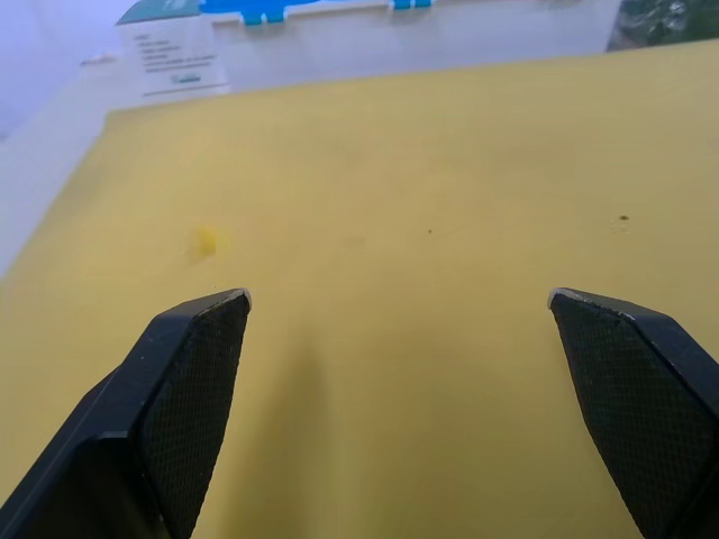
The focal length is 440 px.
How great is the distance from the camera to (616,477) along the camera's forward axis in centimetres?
7.5

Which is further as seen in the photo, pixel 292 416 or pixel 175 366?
pixel 292 416

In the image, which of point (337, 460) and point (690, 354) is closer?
point (690, 354)

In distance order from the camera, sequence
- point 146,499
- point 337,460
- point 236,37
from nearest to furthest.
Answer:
point 146,499 → point 337,460 → point 236,37

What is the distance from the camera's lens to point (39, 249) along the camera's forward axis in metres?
0.190

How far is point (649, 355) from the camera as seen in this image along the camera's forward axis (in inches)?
2.67

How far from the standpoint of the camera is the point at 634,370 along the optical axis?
0.072 meters

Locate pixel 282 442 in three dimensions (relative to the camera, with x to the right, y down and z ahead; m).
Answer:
(-0.018, 0.042, 0.105)

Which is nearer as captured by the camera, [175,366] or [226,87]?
[175,366]

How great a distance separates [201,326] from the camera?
0.075 m

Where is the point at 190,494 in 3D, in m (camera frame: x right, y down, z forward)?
(-0.026, 0.035, 0.068)

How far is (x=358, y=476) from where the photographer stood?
3.88 inches

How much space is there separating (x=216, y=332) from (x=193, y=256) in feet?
0.334

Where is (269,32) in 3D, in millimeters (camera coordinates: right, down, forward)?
(-60, -163, 303)

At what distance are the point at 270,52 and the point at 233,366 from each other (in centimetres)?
28.2

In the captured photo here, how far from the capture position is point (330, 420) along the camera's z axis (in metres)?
0.110

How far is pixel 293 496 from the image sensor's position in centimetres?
9.5

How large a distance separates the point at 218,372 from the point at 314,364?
0.045m

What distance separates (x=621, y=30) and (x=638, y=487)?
0.429 meters

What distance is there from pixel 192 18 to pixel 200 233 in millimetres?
212

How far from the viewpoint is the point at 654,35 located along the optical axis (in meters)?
0.365

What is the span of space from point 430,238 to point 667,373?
4.27 inches

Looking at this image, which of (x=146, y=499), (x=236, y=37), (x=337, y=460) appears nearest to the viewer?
(x=146, y=499)
